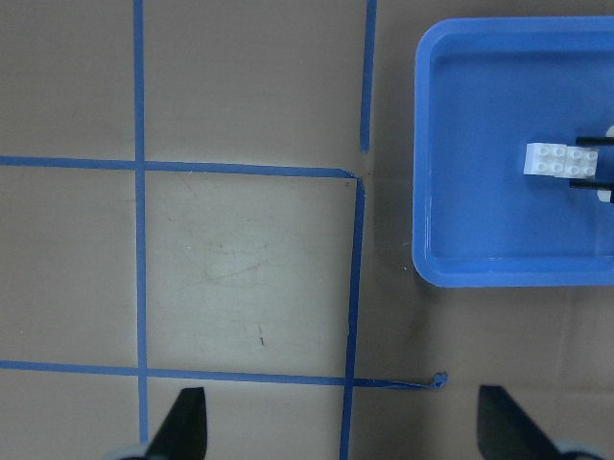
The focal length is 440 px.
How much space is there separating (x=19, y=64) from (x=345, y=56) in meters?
0.345

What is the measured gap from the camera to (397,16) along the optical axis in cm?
45.2

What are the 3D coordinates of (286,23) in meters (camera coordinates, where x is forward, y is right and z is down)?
(0.456, -0.026, -0.212)

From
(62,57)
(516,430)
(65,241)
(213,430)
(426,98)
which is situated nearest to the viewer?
(516,430)

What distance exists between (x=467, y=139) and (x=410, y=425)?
33.3 cm

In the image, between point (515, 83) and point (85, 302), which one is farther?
point (85, 302)

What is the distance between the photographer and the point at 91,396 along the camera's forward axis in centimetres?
52.4

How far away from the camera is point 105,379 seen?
52.0 centimetres

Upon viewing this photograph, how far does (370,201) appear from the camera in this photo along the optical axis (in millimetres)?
481

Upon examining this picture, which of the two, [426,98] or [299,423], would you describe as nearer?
[426,98]

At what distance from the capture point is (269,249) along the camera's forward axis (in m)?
0.492

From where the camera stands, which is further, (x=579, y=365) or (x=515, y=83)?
(x=579, y=365)

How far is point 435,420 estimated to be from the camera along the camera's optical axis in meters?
0.519

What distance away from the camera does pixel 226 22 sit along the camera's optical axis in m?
0.457

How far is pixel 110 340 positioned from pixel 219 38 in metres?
0.358

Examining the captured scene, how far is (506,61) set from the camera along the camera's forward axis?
1.494ft

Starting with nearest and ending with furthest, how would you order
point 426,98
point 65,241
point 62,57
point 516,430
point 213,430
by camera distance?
point 516,430
point 426,98
point 62,57
point 65,241
point 213,430

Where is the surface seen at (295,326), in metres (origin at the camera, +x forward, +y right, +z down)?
(0.505, -0.017, 0.111)

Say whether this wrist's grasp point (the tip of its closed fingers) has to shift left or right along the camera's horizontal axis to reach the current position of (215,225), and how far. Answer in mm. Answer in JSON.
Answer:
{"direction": "left", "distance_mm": 117}

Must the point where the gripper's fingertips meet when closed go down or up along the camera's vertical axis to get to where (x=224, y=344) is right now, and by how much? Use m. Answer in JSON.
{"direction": "down", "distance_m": 0.074}

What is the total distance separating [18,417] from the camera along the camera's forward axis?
1.738ft

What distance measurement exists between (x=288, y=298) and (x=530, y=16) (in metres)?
0.389

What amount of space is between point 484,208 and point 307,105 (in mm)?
219

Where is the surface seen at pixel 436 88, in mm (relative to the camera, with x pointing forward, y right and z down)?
(460, 129, -146)

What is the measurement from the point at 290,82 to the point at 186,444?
0.403 m

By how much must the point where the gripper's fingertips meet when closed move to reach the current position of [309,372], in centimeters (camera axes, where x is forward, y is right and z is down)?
(35.3, -1.4, 10.7)

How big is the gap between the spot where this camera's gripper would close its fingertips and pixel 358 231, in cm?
33.3
